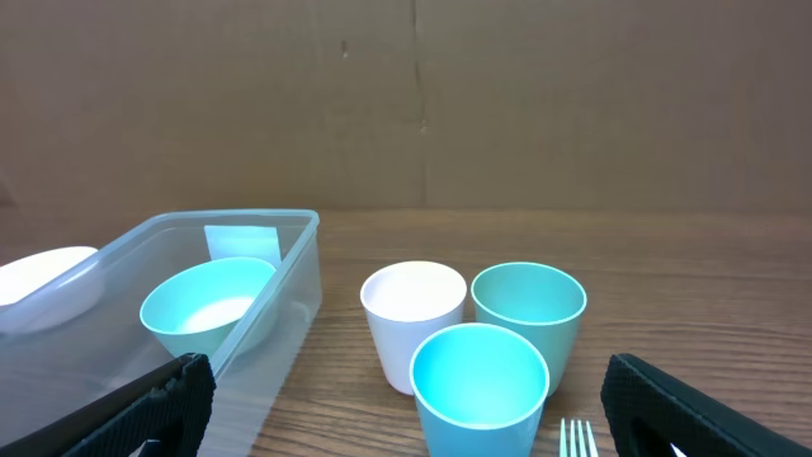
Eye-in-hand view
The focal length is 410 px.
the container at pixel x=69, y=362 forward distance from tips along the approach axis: 17.4 cm.
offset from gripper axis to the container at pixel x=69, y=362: 26.4 cm to the left and 16.0 cm down.
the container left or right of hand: Left.
